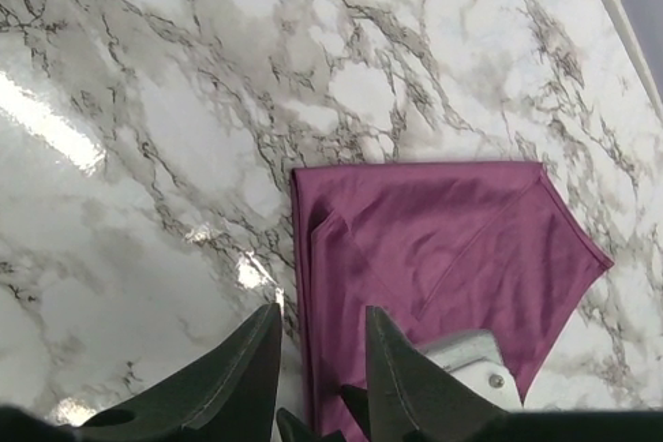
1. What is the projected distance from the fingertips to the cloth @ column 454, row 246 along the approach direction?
Around 7.9 inches forward.
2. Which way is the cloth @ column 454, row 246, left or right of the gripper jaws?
It's right for the cloth @ column 454, row 246.
